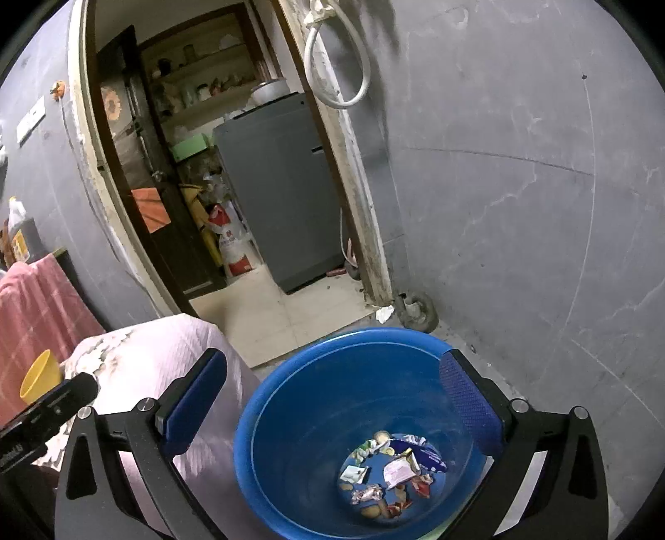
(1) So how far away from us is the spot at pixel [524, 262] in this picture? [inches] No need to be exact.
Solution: About 15 inches from the camera.
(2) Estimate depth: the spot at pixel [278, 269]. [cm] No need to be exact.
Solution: Approximately 116 centimetres.
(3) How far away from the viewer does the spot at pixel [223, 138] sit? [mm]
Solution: 827 millimetres from the camera.
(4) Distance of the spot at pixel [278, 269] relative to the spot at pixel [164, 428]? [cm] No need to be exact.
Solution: About 112 centimetres apart.
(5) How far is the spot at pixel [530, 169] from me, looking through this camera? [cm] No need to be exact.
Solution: Approximately 29 centimetres.
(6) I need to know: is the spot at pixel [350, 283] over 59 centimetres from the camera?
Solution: Yes
